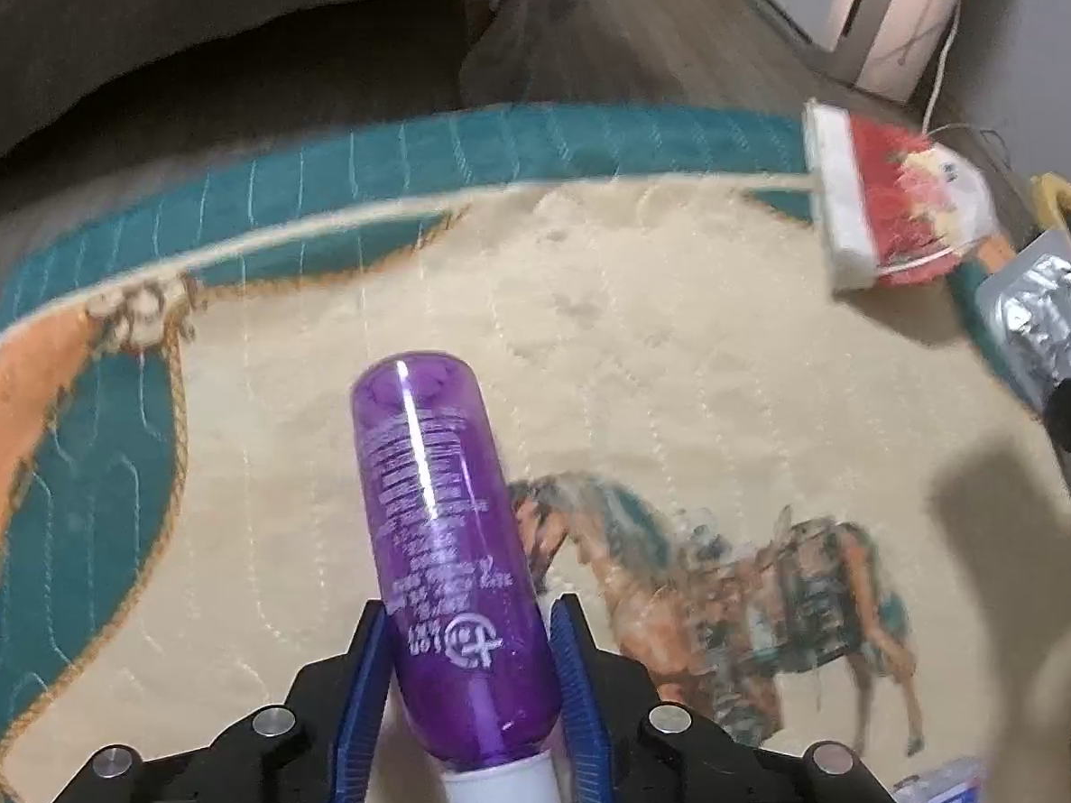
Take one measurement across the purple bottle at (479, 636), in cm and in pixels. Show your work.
True size ≈ 2.8 cm
Edges: (399, 656), (542, 621)
Size in pixels = √((542 − 399)² + (656 − 621)²) = 147 px
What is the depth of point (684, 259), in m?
0.164
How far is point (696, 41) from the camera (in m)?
0.625
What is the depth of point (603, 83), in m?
0.561
